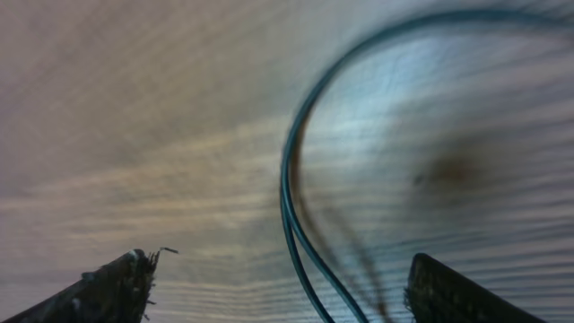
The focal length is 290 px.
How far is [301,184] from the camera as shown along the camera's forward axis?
0.158 meters

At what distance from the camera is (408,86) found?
133mm

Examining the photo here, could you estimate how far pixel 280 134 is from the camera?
16.0 centimetres

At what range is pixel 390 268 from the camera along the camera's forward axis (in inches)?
5.72

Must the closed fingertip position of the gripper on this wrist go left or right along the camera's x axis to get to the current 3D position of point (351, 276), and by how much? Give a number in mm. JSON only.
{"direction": "right", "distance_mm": 36}

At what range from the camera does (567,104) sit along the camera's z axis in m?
0.113

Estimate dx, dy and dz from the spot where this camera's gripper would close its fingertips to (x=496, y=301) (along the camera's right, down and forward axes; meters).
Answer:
(0.046, -0.004, -0.032)

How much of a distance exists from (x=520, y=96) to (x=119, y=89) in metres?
0.228

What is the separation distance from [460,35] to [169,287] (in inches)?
8.95

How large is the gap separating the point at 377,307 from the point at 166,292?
145 millimetres

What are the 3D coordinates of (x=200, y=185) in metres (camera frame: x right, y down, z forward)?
(-0.053, 0.016, 0.184)

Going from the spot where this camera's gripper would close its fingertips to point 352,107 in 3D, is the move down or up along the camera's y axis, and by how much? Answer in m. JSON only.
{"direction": "up", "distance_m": 0.061}

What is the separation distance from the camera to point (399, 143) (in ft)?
0.451

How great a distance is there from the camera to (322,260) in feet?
0.512

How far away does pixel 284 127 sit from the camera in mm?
158

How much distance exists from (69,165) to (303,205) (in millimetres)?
197

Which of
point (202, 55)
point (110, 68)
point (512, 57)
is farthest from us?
point (110, 68)

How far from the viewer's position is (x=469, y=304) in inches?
2.56

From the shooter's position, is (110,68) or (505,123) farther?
(110,68)

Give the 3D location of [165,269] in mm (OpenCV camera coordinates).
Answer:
(-83, 77, 203)

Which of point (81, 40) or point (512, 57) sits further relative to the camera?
point (81, 40)

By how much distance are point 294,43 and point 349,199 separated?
0.281ft

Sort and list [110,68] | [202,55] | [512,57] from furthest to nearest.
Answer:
[110,68] → [202,55] → [512,57]

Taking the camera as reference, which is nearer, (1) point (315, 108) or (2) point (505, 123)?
(2) point (505, 123)

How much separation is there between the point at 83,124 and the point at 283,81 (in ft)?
0.543

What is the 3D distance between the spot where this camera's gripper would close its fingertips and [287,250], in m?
0.073

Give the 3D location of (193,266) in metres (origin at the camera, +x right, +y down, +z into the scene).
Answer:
(-0.061, 0.071, 0.193)
